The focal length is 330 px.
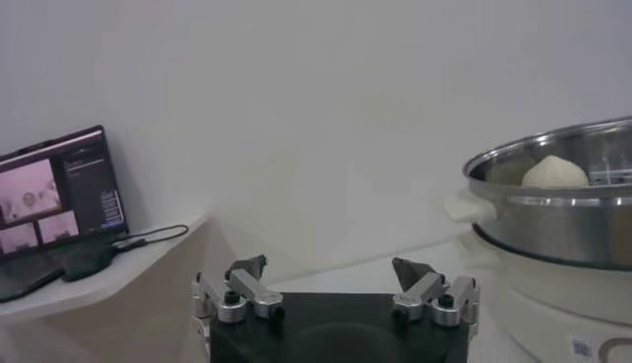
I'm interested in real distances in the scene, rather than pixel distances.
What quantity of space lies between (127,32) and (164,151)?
0.270 m

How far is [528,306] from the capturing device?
35.2 centimetres

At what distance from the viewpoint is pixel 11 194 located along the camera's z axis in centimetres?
76.4

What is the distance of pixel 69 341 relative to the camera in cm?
85.8

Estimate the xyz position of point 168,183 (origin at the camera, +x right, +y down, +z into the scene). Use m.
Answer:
(-0.352, 0.002, 0.764)

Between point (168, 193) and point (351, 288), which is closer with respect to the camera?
point (351, 288)

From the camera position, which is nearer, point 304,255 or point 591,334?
point 591,334

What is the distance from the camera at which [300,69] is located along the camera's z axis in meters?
0.689

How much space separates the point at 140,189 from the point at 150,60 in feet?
0.978

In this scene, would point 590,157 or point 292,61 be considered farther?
point 292,61

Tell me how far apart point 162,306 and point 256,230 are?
0.325 metres

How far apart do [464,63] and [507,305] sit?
474 millimetres

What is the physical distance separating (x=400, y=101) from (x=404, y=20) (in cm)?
15.9

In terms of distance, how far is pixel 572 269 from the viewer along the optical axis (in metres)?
0.286

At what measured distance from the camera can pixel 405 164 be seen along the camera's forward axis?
70.3cm

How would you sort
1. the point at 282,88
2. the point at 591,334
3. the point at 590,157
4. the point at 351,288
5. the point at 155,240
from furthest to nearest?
the point at 282,88, the point at 351,288, the point at 155,240, the point at 590,157, the point at 591,334

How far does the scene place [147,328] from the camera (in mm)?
832

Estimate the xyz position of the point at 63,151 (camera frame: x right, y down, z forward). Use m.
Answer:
(-0.582, -0.072, 0.737)

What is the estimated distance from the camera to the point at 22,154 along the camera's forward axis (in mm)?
754

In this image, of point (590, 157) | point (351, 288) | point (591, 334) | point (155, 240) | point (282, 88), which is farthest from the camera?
point (282, 88)

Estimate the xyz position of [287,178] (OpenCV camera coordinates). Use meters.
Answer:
(-0.067, -0.011, 0.734)

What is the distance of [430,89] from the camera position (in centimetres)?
67.0

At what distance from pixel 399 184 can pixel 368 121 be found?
0.153 meters
